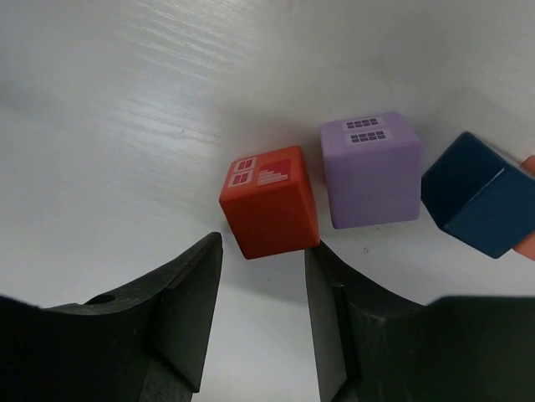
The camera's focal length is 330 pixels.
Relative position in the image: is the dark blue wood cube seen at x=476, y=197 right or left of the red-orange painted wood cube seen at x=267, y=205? Right.
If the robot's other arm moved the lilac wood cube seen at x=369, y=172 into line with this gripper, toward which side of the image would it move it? Left.
